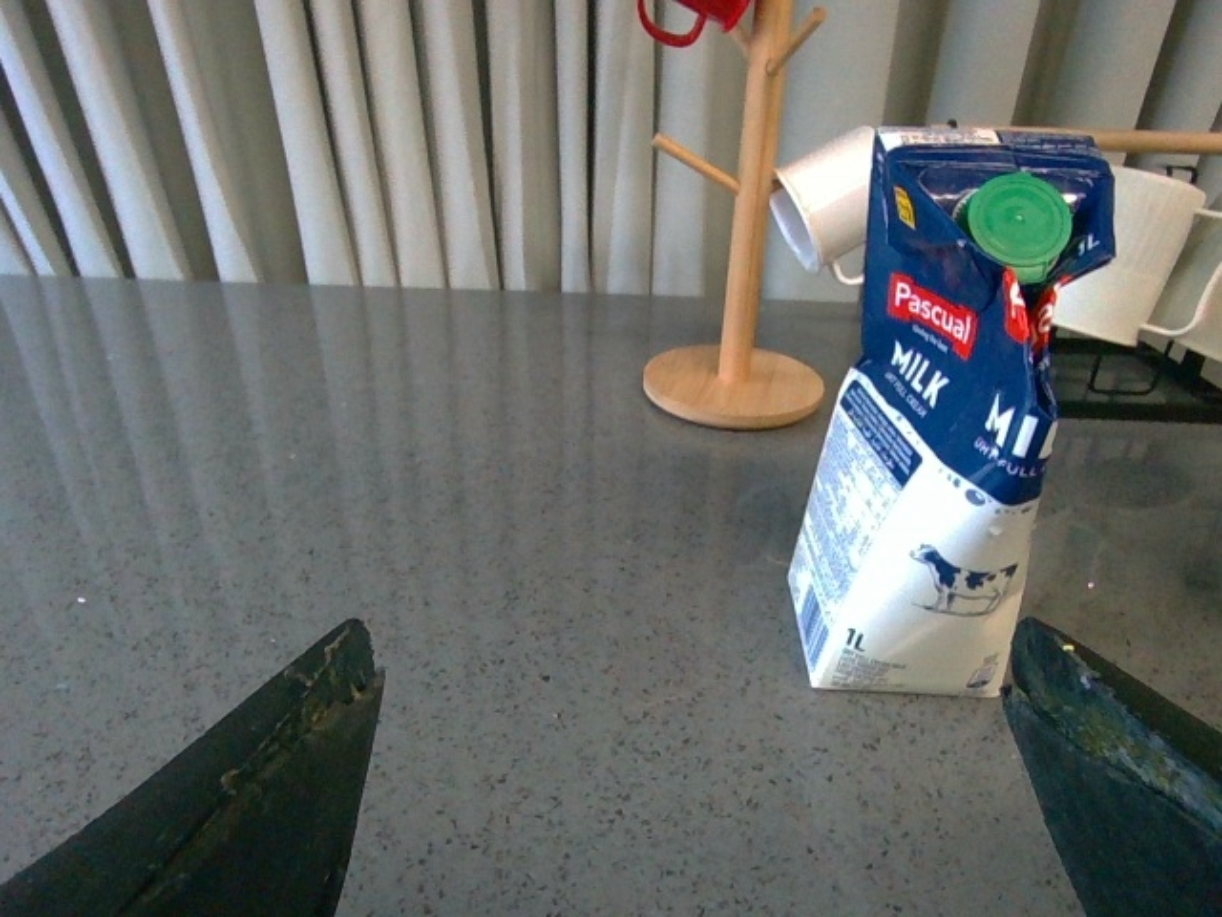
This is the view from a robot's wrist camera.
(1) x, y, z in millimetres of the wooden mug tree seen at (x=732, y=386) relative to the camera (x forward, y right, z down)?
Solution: (526, 83, -57)
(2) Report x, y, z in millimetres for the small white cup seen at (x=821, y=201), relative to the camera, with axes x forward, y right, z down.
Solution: (452, 125, -160)
